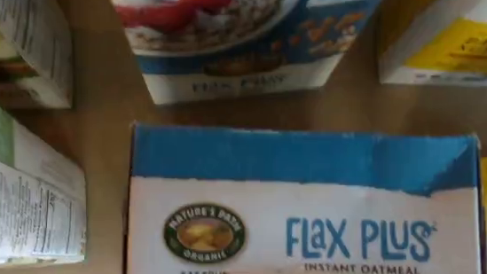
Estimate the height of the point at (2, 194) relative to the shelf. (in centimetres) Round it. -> Approximately 17 cm
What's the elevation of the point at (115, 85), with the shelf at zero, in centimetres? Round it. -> Approximately 0 cm
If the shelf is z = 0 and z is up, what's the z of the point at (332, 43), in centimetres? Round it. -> Approximately 10 cm
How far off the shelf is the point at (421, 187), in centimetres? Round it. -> Approximately 20 cm
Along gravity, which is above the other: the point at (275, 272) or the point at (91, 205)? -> The point at (275, 272)
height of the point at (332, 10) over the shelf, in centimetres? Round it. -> Approximately 14 cm
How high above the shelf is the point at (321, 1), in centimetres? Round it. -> Approximately 15 cm
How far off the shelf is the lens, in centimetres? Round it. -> Approximately 39 cm
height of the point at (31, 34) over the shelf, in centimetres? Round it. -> Approximately 9 cm
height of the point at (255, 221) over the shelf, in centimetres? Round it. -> Approximately 20 cm
